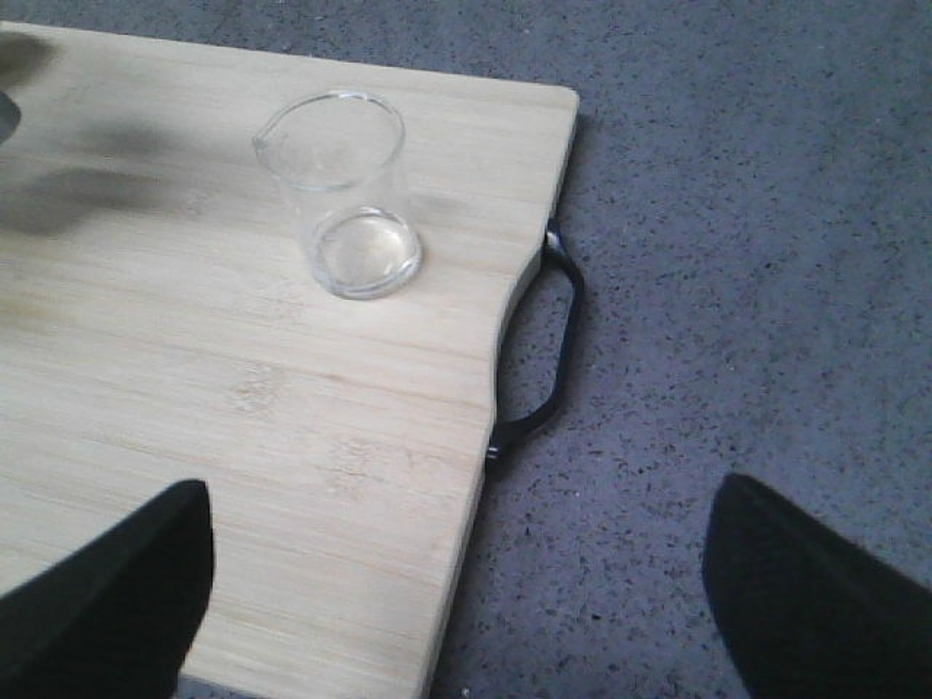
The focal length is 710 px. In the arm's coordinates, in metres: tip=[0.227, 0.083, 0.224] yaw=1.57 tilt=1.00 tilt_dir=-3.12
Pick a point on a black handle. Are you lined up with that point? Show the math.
Black handle: at (510, 433)
Where the gripper would land if it went straight down: (492, 675)
Offset right in the image ≈ 0.010 m
Offset up in the image ≈ 0.071 m
Image right, in the arm's axes = (cos(yaw), sin(yaw)) = (cos(1.57), sin(1.57)) = (0.001, 1.000)
Image up, in the arm's axes = (-sin(yaw), cos(yaw)) = (-1.000, 0.001)
Move = offset right * image right + offset up * image up = 0.010 * (0.001, 1.000) + 0.071 * (-1.000, 0.001) = (-0.071, 0.010) m
Target = tip + move = (0.227, 0.083) + (-0.071, 0.010) = (0.156, 0.093) m
Length of the move = sqrt((-0.071)^2 + 0.010^2) = 0.072 m
Lined up (within 0.02 m)? 0.072 >= 0.02, so no
